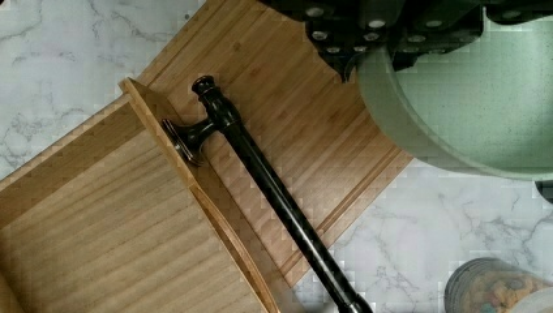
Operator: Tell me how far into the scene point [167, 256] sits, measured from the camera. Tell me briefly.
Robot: Relative to the camera, point [167, 256] sits at a depth of 447 mm.
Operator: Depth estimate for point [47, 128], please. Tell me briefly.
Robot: The depth of point [47, 128] is 502 mm.
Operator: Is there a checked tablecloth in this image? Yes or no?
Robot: No
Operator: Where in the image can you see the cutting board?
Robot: [294, 98]
